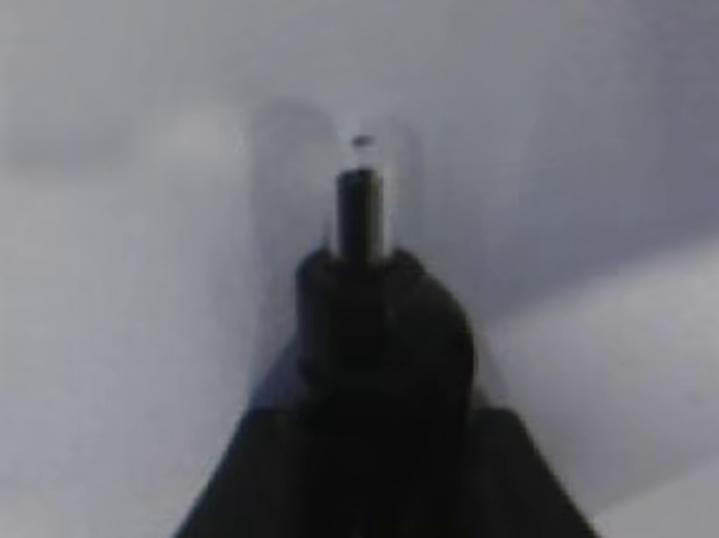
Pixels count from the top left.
range to the spot at pixel (667, 3): 0.104 m
the spot at pixel (6, 88) depth value: 0.108 m
dist the spot at pixel (582, 524) to the spot at pixel (399, 386): 0.023 m
spatial distance the spot at pixel (316, 143) to the spot at pixel (667, 3): 0.033 m
